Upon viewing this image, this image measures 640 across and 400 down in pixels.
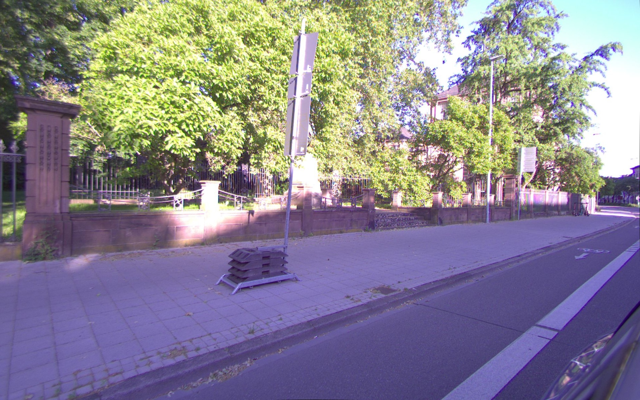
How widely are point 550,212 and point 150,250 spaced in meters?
28.8

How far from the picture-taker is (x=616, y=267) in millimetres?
7183

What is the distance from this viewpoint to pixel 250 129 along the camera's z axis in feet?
38.5

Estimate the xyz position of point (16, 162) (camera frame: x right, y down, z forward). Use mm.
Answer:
(-5235, -565, 5795)

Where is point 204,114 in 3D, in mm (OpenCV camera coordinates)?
(-2103, -1492, 6246)

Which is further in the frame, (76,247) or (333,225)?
(333,225)

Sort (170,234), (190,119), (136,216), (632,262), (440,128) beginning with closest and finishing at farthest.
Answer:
1. (190,119)
2. (136,216)
3. (170,234)
4. (632,262)
5. (440,128)

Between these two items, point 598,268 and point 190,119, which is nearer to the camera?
point 190,119

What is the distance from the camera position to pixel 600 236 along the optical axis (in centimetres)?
1374

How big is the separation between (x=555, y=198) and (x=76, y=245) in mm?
31910

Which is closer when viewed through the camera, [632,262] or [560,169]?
[632,262]

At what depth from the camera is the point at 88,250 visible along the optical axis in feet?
20.9

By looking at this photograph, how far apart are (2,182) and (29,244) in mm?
1089

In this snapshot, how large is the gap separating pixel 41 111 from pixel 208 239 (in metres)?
3.91

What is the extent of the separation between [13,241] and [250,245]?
426cm

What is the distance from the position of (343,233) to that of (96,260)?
21.9ft

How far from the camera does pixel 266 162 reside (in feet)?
26.6

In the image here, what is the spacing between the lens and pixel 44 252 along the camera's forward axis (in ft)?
19.1

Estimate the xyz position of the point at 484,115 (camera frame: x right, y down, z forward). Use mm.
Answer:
(9640, -4420, 18950)

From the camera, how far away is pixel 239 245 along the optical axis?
7.85 m

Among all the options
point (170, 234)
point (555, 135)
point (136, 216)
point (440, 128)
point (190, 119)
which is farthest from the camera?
point (555, 135)

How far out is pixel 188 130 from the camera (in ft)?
20.1

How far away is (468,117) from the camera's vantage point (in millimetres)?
18283
